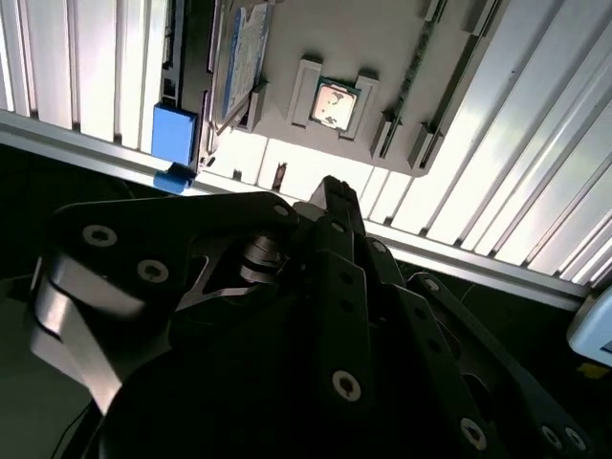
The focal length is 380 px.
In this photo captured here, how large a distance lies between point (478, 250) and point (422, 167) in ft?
0.441

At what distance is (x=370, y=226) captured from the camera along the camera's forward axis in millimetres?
394

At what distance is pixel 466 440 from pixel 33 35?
40.8 cm

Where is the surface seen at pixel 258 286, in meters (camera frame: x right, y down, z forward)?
(-0.014, 0.017, 0.111)

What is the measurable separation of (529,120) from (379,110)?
0.427 ft

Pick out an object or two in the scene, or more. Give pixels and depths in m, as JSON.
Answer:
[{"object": "disk", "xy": [239, 58], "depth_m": 0.219}]

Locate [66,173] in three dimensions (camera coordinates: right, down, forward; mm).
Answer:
(-821, -186, 1291)

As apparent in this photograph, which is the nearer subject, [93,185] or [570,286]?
[570,286]

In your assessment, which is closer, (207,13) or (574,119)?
(207,13)

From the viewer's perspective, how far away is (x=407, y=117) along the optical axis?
1.057 ft

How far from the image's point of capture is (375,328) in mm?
94

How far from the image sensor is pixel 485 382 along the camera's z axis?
0.098 meters

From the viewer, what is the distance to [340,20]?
286 mm

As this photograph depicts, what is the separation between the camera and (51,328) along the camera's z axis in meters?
0.075

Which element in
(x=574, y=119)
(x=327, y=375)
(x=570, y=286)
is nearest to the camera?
(x=327, y=375)

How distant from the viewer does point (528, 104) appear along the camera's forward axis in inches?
12.41

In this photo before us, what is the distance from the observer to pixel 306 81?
305 millimetres

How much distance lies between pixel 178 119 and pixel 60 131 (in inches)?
9.86
